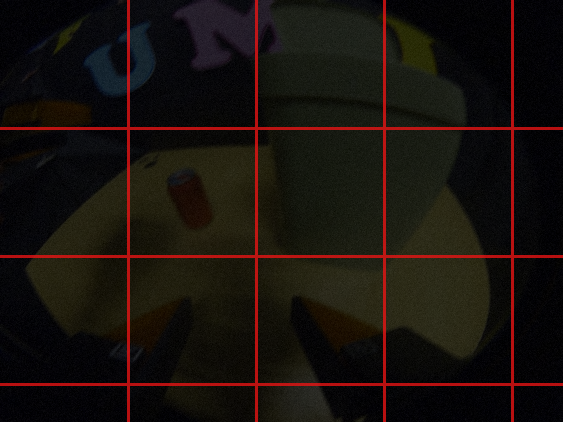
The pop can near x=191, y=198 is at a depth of 0.313 m.
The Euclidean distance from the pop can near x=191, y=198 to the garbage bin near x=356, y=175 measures 0.261 m.
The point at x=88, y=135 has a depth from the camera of 0.511 m.
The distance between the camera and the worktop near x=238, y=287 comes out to 0.256 m.
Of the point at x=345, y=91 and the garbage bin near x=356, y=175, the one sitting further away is the garbage bin near x=356, y=175.
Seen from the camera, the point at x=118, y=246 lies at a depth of 0.316 m.
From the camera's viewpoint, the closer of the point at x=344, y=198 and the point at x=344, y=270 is the point at x=344, y=198.
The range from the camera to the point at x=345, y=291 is 0.241 m.
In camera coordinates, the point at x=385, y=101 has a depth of 0.117 m.
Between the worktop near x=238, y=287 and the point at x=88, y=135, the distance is 0.962 m.
